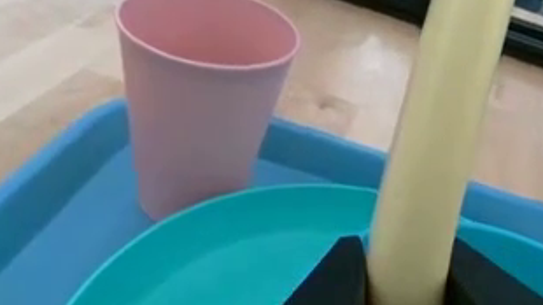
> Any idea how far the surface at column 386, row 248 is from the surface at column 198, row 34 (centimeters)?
~22.9cm
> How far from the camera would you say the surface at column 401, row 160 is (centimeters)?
~8.9cm
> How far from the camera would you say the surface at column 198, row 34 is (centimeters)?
~29.8cm
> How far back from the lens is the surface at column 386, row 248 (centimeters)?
~8.9cm
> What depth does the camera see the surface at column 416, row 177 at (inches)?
~3.4in
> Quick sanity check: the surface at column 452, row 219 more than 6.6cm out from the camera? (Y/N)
Y
